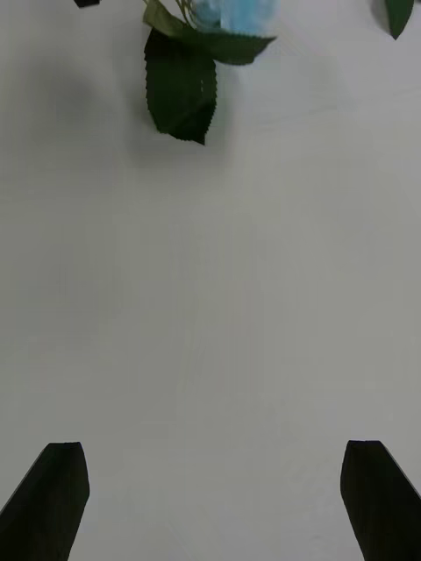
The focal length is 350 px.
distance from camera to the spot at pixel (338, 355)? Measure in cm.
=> Its depth is about 29.3 cm.
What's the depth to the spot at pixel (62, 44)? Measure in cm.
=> It's 34.7 cm away.
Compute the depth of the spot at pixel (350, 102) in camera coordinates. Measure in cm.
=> That's 35.0 cm.
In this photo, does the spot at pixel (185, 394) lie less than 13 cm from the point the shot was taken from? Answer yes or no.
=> no
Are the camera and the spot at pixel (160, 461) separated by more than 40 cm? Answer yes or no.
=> no
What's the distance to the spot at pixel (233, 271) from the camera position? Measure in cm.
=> I'd estimate 30.4 cm.
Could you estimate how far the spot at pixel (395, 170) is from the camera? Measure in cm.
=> Estimated at 33.5 cm.
